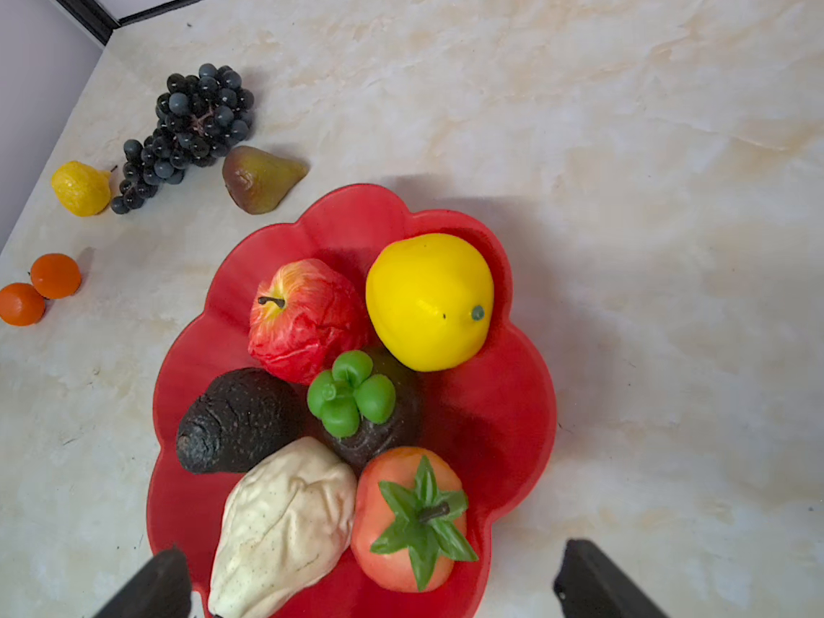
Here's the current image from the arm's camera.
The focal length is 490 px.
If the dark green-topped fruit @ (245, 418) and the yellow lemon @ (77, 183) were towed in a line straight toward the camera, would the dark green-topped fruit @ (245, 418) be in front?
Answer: yes
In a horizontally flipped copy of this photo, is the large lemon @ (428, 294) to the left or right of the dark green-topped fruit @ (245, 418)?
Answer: left
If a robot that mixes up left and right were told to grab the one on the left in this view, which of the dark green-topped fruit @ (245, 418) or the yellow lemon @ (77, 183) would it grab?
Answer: the dark green-topped fruit
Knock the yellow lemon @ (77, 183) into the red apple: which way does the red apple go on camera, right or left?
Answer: right
